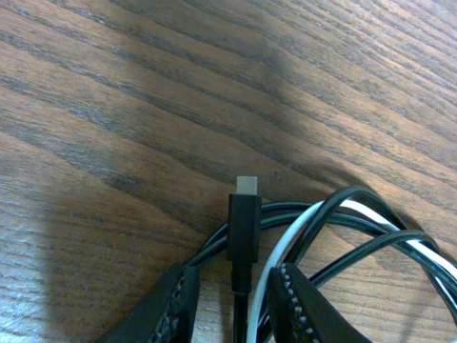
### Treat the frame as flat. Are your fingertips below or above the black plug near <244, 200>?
Below.

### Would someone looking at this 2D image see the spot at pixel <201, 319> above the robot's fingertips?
No.

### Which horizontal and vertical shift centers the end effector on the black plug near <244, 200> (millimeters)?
4mm right; 22mm up.

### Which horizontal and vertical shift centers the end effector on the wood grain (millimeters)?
41mm left; 47mm up.

